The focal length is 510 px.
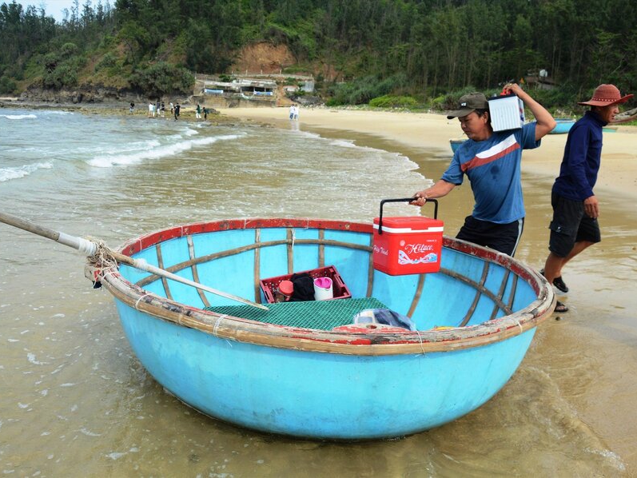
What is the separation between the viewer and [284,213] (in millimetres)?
9052

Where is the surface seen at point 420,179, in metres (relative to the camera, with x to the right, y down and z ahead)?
(2.51, -1.47, 12.63)

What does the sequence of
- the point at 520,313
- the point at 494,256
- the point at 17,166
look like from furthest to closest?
the point at 17,166, the point at 494,256, the point at 520,313

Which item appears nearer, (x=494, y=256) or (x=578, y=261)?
(x=494, y=256)

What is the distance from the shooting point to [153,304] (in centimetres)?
259

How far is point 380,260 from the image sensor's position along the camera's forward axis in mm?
3873

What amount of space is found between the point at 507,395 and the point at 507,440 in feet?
1.70

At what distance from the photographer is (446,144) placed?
21.7 m

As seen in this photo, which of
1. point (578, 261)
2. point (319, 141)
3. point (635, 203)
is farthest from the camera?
point (319, 141)

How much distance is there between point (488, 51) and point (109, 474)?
62.9 metres

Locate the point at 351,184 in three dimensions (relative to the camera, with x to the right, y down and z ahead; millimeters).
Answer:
(784, -1308, 12228)

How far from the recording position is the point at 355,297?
15.3 ft

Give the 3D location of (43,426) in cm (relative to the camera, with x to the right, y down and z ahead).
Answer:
(-164, 112, 308)

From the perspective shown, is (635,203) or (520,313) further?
(635,203)

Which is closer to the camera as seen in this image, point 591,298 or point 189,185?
point 591,298

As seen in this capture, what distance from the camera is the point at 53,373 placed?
369 centimetres

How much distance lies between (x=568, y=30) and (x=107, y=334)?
53.1 meters

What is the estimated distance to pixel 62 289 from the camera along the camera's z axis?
5.23m

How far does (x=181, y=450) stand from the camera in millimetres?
2831

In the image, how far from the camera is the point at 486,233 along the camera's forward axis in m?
4.11

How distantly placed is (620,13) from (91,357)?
47479 millimetres

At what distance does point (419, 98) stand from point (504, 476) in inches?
2418

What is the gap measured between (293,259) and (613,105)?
9.68 feet
